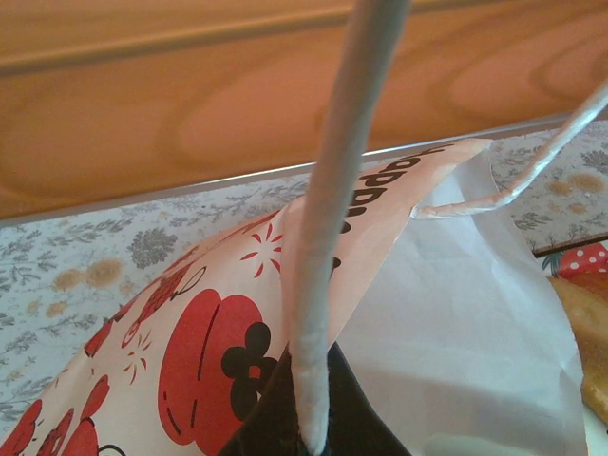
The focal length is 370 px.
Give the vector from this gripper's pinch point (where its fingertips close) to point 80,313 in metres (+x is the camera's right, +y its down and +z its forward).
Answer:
(-0.238, 0.058, 0.292)

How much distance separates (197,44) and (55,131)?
0.210 meters

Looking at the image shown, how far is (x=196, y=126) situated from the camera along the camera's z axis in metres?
0.493

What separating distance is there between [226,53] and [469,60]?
13.03 inches

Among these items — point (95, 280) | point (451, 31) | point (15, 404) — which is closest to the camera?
point (15, 404)

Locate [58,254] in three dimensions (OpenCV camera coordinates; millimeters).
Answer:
(-299, 33, 446)

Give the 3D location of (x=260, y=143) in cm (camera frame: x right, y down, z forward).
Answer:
(-6.3, -11.9, 53.2)

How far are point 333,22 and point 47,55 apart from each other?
322mm

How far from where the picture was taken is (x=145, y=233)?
46.1 centimetres

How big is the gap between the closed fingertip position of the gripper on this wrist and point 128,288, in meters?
0.367

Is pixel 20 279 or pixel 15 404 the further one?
pixel 20 279

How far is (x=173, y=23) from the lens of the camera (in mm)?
403

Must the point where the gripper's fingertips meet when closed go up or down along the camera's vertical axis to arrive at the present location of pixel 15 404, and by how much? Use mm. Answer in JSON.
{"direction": "down", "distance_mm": 124}

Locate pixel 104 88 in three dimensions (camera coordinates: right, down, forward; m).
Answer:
(-0.236, -0.163, 0.434)

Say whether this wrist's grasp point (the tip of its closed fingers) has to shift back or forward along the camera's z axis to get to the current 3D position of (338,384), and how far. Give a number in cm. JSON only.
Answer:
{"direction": "back", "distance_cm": 2.9}

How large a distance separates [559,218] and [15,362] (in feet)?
1.984

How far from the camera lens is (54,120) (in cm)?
44.6

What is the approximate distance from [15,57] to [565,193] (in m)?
0.660

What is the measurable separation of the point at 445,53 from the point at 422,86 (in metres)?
0.050

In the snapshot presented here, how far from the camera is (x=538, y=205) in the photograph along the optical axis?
0.454 metres

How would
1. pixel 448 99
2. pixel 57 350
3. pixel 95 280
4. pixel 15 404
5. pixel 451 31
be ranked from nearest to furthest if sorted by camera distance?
pixel 15 404 < pixel 57 350 < pixel 95 280 < pixel 451 31 < pixel 448 99

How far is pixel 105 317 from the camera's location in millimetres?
381

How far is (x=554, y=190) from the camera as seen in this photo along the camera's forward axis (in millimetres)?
470

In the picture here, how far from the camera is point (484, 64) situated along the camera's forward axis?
1.705ft

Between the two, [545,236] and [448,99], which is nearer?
[545,236]

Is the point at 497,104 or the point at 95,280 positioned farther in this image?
the point at 497,104

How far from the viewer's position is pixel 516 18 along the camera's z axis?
48.2cm
